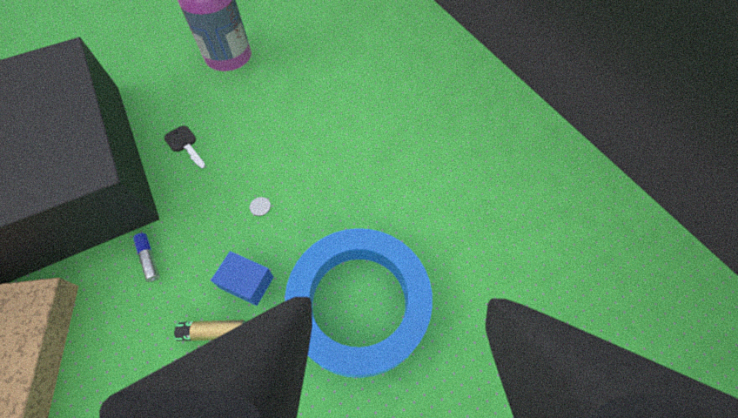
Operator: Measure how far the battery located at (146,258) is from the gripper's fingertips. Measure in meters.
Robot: Roughly 0.275 meters.
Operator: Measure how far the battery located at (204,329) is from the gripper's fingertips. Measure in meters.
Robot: Roughly 0.219 meters.
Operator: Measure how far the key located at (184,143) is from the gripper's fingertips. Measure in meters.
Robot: Roughly 0.339 meters.
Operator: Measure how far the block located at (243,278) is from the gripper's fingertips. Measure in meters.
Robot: Roughly 0.207 meters.
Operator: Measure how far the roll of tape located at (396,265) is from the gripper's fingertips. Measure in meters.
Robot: Roughly 0.180 meters.
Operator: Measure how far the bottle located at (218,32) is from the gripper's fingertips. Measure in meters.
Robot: Roughly 0.382 meters.
